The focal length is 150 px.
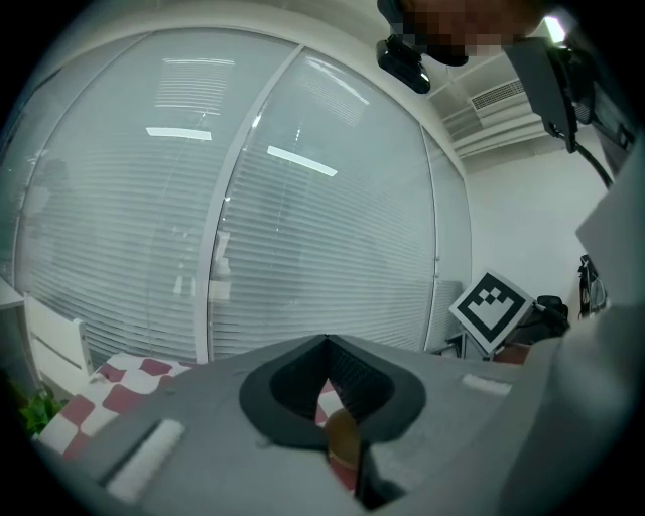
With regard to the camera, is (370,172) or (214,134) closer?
(214,134)

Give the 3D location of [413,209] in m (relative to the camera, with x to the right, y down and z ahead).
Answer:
(0.476, -0.262, 0.715)

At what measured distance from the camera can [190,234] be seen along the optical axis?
12.13 inches

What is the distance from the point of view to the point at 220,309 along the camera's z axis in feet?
1.111

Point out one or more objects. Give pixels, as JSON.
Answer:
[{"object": "bowl", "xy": [343, 443]}]

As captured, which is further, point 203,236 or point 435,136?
point 435,136

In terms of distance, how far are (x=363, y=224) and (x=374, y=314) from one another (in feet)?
1.178

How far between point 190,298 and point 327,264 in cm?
39.6

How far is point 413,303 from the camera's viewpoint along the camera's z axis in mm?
698

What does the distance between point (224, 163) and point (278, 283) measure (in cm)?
36.6

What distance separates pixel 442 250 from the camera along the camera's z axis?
86.3 cm

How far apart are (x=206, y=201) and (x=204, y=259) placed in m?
0.154

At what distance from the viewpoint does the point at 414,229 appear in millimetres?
710

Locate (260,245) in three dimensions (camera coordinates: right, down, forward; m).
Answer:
(-0.170, -0.036, 0.393)

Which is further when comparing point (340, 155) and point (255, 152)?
point (340, 155)

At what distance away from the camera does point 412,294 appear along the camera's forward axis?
0.693 m

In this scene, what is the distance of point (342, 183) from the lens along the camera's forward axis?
0.514m

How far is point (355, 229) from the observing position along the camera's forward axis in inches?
21.08
